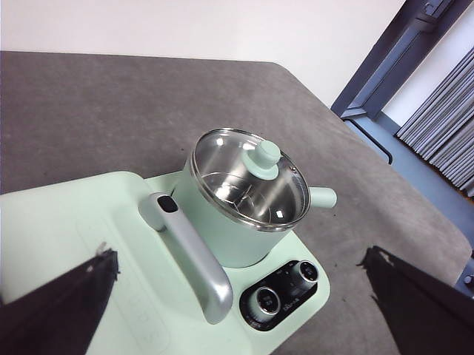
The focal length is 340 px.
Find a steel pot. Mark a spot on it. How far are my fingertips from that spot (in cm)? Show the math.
Where the fingertips would meet: pixel (245, 258), depth ≈ 12.3 cm
Steel pot: pixel (226, 210), depth ≈ 35.0 cm
Forward = object depth − fingertip depth = 35.0 − 12.3 = 22.7 cm
Right of the fingertips ≈ -1.8 cm
Down from the fingertips ≈ 0.4 cm
Total distance = √(forward² + right² + down²) = √(22.7² + (-1.8)² + 0.4²) = 22.8 cm
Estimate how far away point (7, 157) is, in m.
0.440
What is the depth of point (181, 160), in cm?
58.3
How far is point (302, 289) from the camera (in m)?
0.428
